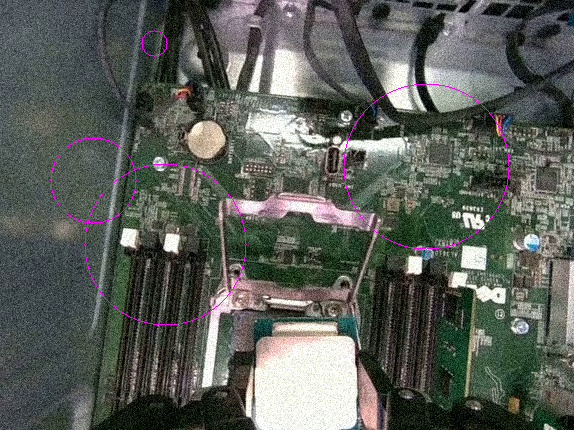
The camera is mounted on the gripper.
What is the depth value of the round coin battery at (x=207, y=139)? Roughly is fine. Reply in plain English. It's 0.18 m away.
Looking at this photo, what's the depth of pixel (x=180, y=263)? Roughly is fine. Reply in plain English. 0.18 m or so.
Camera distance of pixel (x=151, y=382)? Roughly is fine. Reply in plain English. Pixel (x=151, y=382) sits about 0.18 m away.
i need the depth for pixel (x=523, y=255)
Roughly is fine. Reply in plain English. Roughly 0.18 m from the viewpoint.
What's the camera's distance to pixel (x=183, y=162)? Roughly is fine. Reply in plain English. I'd say 0.19 m.
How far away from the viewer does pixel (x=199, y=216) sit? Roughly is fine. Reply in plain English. It's 0.19 m away.
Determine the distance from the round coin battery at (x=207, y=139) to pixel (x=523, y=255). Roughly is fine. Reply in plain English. Looks like 0.17 m.
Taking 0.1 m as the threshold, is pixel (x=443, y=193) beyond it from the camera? yes
